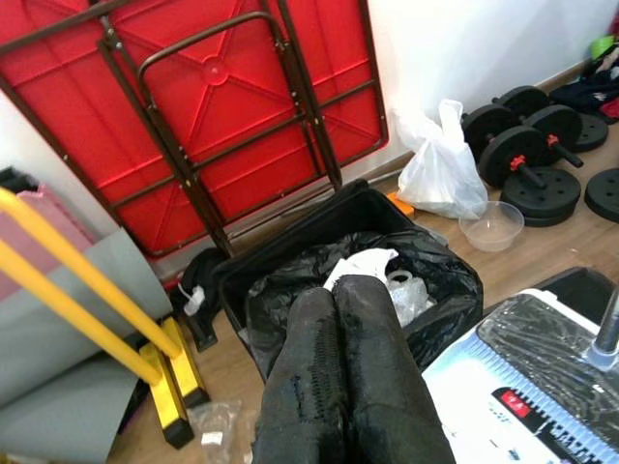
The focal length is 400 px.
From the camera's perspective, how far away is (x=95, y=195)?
1017 mm

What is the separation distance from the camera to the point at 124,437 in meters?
1.056

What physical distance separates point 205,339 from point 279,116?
2.286 ft

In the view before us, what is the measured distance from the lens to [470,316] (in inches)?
32.84

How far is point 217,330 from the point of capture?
122.9cm

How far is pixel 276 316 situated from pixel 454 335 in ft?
1.325

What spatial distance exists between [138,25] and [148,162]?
328 millimetres

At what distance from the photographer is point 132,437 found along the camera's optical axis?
104.8 cm

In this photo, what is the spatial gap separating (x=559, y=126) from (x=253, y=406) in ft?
4.005

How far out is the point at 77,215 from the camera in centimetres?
110.2

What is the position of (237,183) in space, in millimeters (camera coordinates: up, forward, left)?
(143, 1170, 230)

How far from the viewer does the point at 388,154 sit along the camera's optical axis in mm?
1412

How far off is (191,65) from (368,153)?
0.598 metres

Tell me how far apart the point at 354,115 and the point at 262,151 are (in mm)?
305

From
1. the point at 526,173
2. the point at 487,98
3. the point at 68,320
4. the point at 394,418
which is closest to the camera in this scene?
the point at 394,418

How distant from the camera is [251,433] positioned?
3.159 feet

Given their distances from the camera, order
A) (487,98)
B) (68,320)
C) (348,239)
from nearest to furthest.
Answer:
(68,320)
(348,239)
(487,98)

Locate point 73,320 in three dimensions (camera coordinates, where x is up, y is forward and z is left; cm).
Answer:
(-19.6, 86.1, 53.3)

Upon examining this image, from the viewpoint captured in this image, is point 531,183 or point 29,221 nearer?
point 29,221

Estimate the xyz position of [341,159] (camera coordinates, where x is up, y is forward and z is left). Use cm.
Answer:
(23.1, 127.6, -8.7)

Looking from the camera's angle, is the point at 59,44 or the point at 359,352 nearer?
the point at 359,352

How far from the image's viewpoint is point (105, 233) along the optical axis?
3.821 feet

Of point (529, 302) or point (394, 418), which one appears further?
point (529, 302)
